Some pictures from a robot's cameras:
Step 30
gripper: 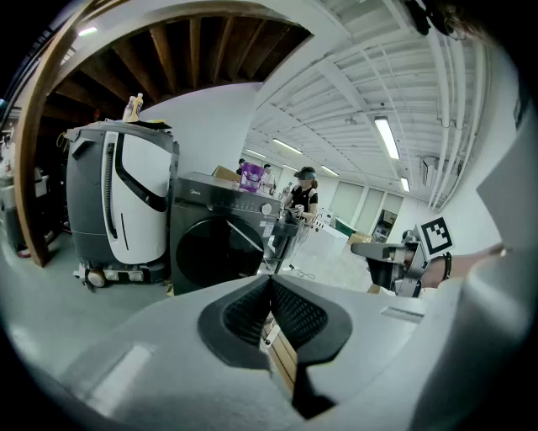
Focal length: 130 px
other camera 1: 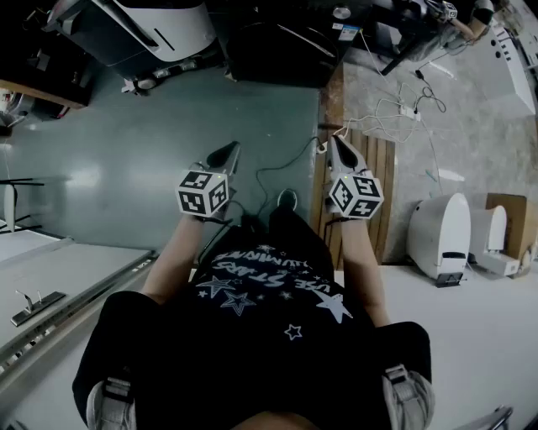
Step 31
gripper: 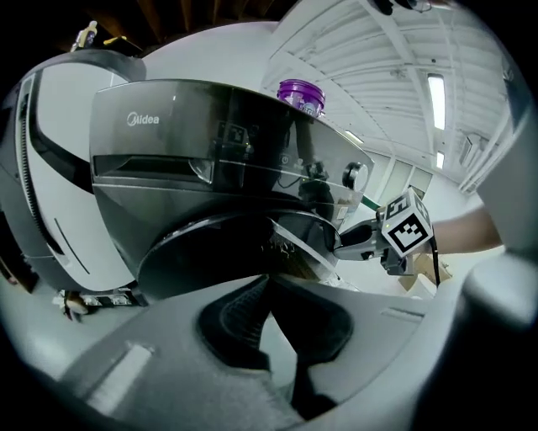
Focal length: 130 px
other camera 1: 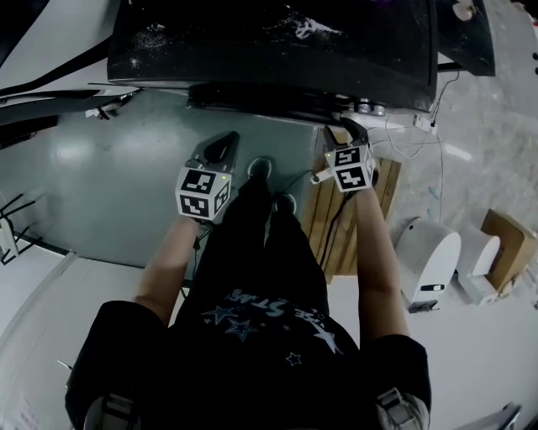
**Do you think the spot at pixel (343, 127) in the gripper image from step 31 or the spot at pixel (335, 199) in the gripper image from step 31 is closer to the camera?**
The spot at pixel (335, 199) in the gripper image from step 31.

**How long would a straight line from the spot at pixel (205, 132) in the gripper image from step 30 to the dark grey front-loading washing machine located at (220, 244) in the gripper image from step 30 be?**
1.708 m.

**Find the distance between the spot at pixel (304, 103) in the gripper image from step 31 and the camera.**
0.301 m.

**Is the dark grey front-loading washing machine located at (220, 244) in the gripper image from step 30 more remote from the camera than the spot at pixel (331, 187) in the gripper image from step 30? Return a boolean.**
False

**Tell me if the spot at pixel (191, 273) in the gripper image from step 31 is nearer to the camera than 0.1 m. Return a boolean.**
False

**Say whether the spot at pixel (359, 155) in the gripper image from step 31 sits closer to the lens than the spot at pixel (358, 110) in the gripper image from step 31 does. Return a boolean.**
True

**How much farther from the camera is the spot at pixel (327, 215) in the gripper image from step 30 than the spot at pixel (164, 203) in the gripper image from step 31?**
5.672 m.

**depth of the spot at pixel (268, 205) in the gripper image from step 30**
0.715 m.

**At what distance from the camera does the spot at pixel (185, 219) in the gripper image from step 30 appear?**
0.563 m.

